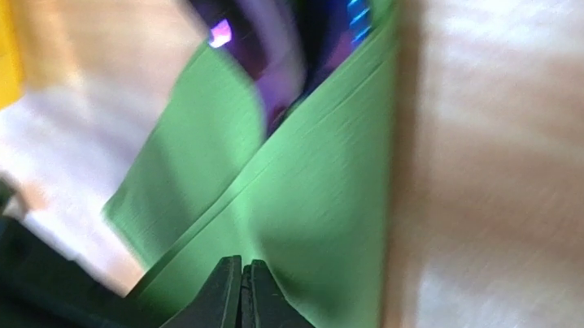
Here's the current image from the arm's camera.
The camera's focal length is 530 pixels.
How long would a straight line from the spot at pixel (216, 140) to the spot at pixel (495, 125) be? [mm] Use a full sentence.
The distance from the spot at pixel (216, 140) to the spot at pixel (495, 125) is 79 millimeters.

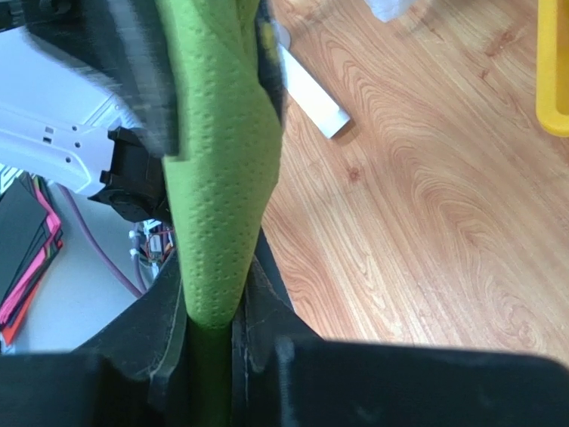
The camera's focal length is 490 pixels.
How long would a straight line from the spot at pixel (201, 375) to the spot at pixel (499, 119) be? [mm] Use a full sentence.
The distance from the spot at pixel (201, 375) to the spot at pixel (499, 119) is 406 millimeters.

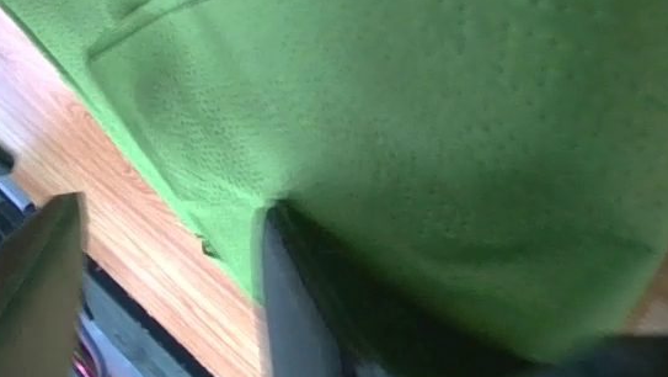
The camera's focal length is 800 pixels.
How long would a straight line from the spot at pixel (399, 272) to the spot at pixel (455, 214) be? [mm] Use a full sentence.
The distance from the spot at pixel (399, 272) to the spot at pixel (455, 214) is 23 millimeters.

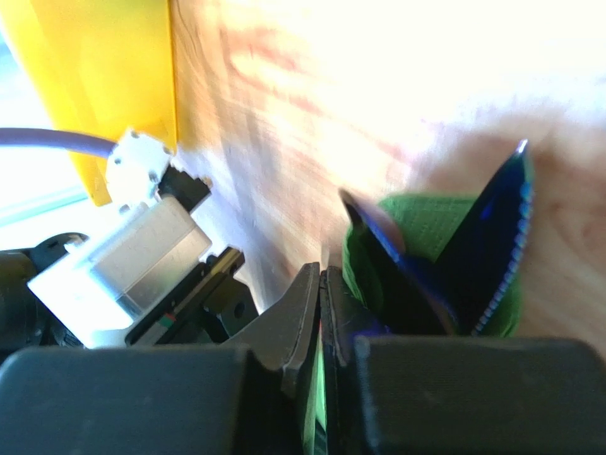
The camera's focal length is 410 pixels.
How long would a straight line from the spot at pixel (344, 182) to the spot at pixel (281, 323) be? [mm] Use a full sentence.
The distance from the spot at pixel (344, 182) to the spot at pixel (281, 323) is 48 millimeters.

